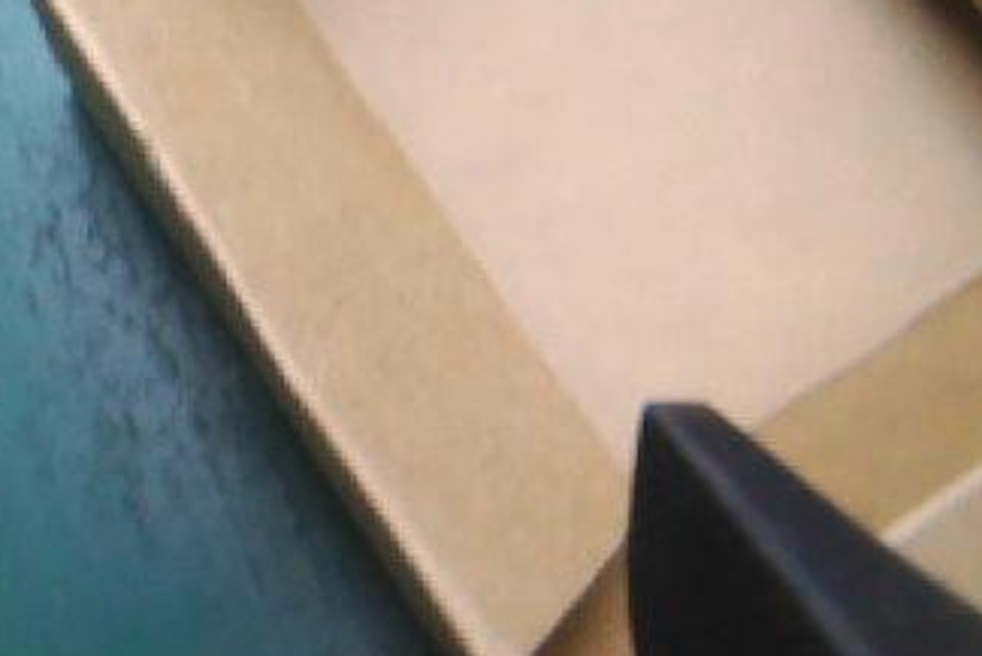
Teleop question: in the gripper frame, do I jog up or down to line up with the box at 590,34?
Down
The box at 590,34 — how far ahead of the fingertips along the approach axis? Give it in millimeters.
304 mm
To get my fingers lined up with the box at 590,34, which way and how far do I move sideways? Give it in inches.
Right: 3.5 in
